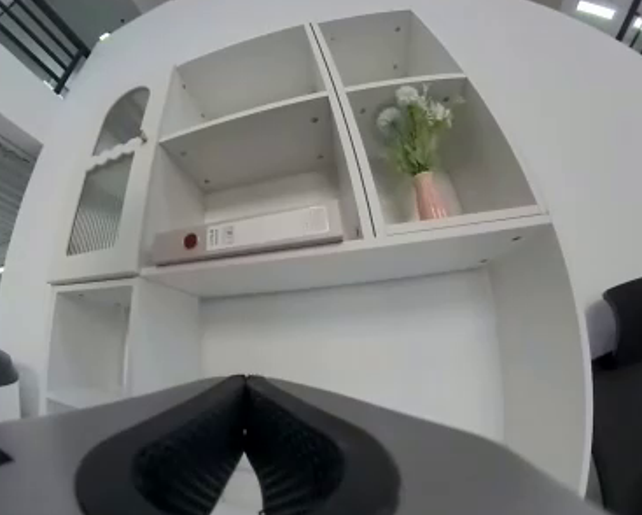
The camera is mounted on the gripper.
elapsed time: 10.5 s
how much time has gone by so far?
10.5 seconds have gone by.

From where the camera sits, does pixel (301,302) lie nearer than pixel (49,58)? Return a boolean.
True

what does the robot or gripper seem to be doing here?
it seems to be reaching toward a white shelf unit, maybe to pick up or place something.

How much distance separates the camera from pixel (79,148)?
It's 90.9 cm away.

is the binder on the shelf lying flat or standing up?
lying flat

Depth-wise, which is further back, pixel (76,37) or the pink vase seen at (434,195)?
The farther one is pixel (76,37).

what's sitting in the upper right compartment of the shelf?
a pink vase with flowers

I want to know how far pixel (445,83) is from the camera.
Roughly 48.1 cm.

